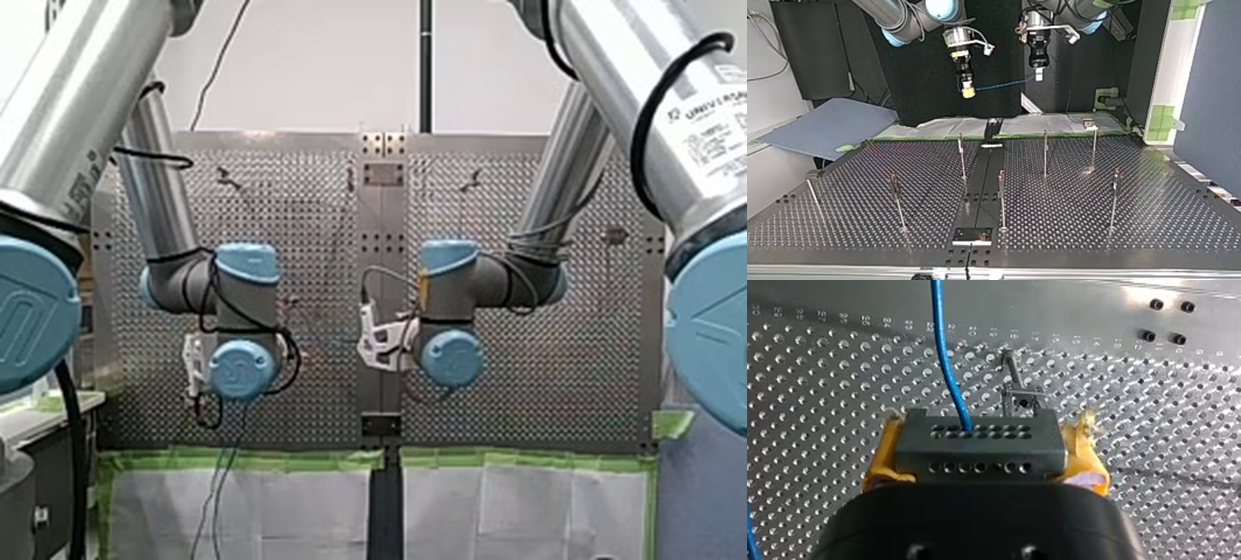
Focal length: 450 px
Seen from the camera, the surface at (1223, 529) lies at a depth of 21in.
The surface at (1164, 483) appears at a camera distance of 20in.
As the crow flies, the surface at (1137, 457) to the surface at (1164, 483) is 2in.
